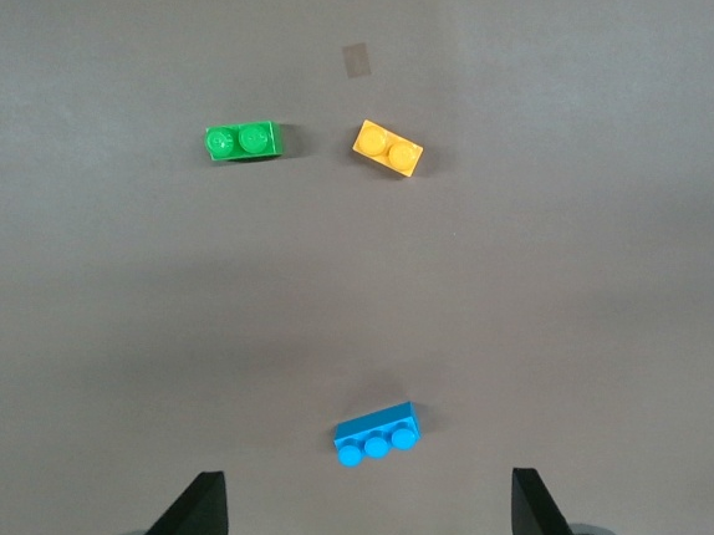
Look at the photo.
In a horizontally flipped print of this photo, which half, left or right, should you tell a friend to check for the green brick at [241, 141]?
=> Right
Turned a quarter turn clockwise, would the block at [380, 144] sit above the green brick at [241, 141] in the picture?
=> No
